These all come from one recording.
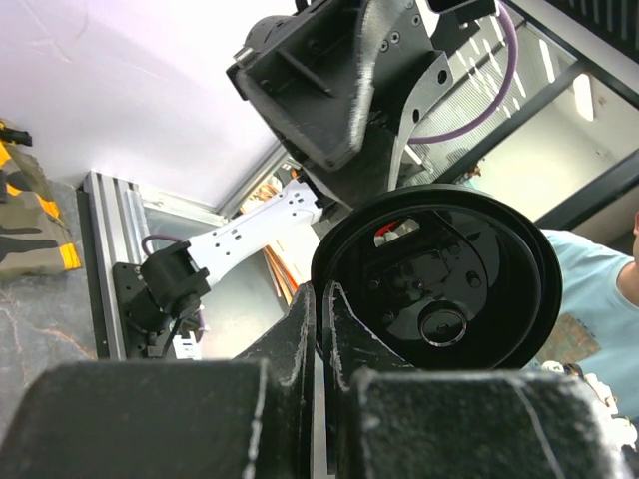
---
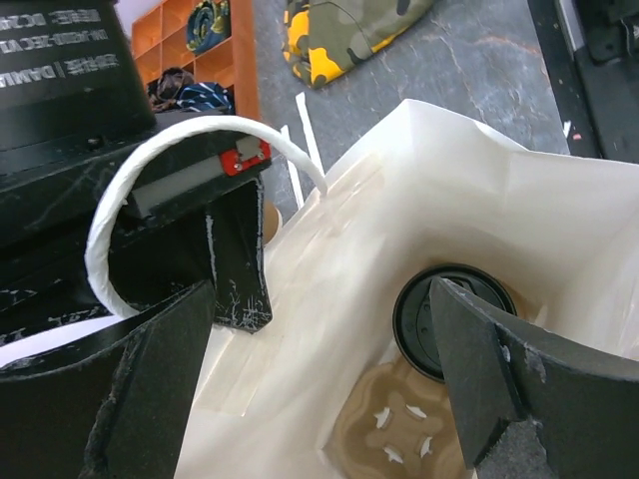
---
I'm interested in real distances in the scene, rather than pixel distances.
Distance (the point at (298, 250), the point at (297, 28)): 47 centimetres
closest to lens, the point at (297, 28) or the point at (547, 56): the point at (547, 56)
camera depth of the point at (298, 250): 22 centimetres
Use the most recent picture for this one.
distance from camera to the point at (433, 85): 47 centimetres
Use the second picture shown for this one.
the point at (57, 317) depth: 10 centimetres
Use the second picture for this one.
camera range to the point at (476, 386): 10 centimetres
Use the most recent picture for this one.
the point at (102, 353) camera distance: 8 centimetres
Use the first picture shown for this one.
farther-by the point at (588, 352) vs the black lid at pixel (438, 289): 67 centimetres
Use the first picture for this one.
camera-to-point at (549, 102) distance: 388 centimetres
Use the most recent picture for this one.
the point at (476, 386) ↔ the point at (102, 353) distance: 9 centimetres
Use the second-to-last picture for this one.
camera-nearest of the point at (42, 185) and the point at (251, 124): the point at (42, 185)
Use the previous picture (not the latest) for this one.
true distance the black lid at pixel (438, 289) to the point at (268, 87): 12 centimetres
